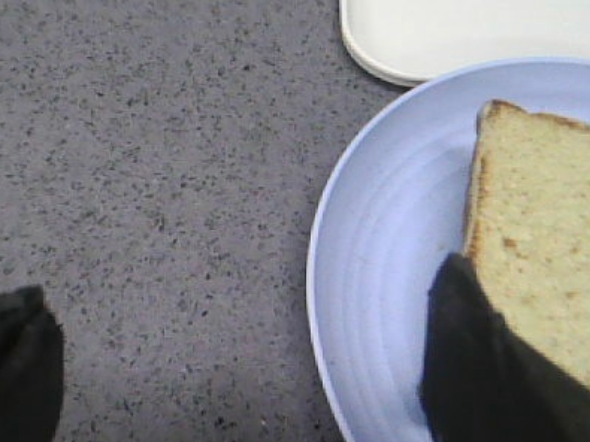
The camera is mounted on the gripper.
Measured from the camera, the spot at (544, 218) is 27.0 cm away.
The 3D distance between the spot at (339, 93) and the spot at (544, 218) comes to 11.2 cm.
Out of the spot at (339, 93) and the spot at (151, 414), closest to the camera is the spot at (151, 414).
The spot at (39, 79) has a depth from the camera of 32.3 cm.
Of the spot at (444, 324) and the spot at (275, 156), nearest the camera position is the spot at (444, 324).
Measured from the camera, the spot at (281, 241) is 29.5 cm away.
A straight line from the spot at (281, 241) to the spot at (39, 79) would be 13.4 cm long.
